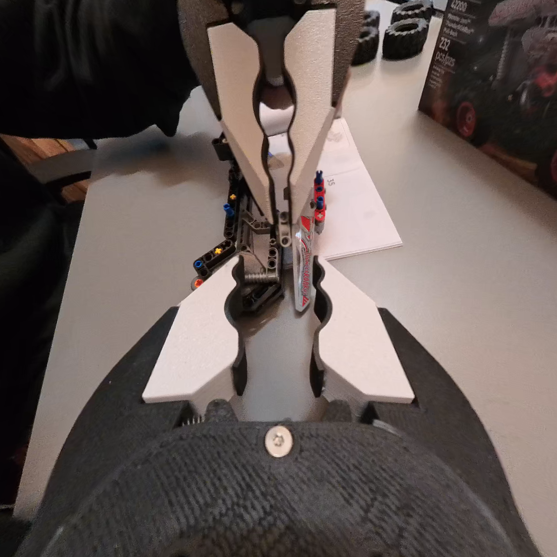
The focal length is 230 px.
Comparing the point at (497, 117) and the point at (38, 338), the smaller distance from the camera belongs to the point at (497, 117).
The camera depth at the point at (524, 145) is 18.1 cm.
Between the point at (1, 292) and the point at (455, 25), the one more in the foreground is the point at (455, 25).
Along the camera's viewing axis, the point at (20, 392) is 25.2 cm out.
From the lens, the point at (55, 277) is about 28.5 cm away.
